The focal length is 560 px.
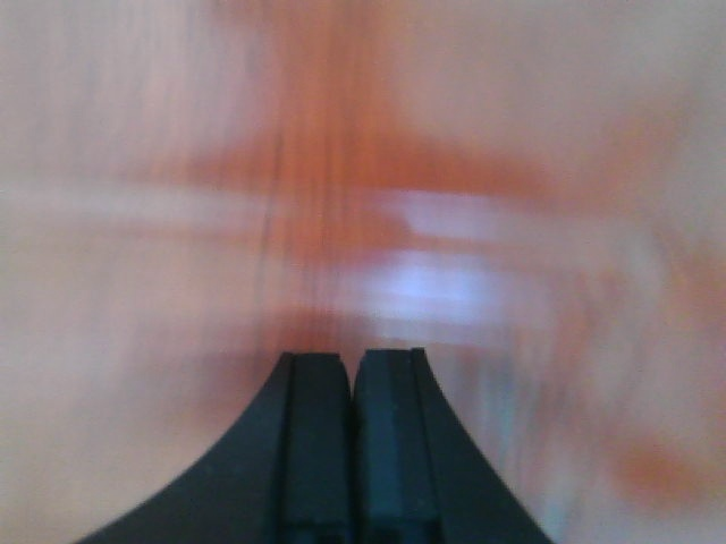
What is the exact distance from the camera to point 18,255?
0.474 feet

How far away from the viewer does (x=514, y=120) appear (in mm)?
138

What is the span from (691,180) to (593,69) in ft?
0.12

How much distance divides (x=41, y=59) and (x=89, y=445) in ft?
0.33

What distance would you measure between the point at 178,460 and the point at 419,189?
0.10 m

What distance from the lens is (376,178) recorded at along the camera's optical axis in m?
0.14

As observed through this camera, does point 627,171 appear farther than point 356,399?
Yes

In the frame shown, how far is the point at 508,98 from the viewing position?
0.14m

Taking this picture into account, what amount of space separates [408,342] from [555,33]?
0.09 meters

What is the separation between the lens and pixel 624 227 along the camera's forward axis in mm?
145

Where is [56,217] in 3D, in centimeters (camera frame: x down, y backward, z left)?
(-0.8, -14.1, 7.3)

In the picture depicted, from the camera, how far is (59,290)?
0.15 m

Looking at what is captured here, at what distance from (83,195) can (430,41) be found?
0.302ft

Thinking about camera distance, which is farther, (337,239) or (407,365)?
(337,239)

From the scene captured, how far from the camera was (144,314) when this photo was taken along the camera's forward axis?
0.484ft

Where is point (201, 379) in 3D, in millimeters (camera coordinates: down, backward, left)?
(36, -153, 40)

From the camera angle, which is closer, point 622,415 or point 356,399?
point 356,399

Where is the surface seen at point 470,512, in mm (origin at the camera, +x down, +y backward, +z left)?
(32, -69, -14)

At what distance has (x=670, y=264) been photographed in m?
0.15

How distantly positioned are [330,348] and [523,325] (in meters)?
0.05

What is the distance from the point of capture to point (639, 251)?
14.7 cm
